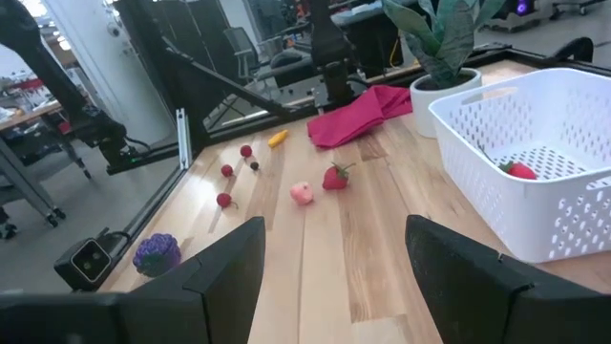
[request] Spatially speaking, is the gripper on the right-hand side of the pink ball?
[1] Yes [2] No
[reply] 1
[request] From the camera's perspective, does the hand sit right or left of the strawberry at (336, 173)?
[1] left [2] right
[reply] 1
